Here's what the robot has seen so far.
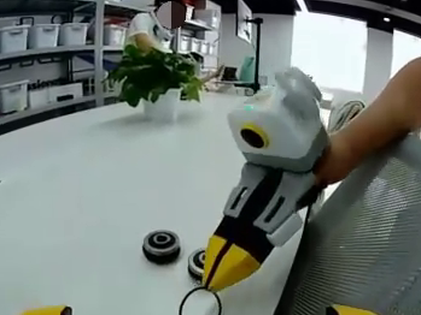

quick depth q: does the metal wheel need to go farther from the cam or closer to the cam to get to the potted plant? farther
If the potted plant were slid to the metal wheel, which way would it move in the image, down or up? down
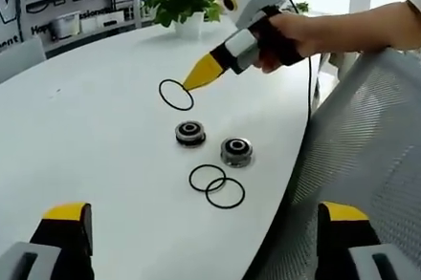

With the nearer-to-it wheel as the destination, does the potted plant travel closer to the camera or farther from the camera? closer
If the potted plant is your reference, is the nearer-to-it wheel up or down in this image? down
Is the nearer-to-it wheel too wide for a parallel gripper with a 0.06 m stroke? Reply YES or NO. NO
